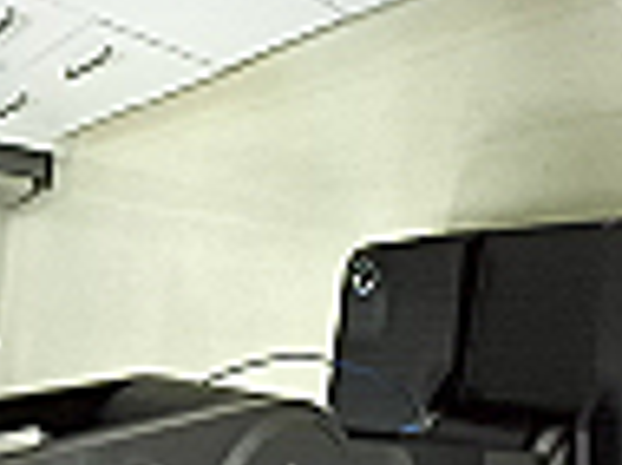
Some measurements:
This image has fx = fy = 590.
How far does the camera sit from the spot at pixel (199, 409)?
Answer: Looks like 0.314 m.
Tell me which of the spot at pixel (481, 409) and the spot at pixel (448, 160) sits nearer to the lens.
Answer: That's the spot at pixel (481, 409).
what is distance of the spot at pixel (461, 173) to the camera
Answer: Looks like 1.137 m.
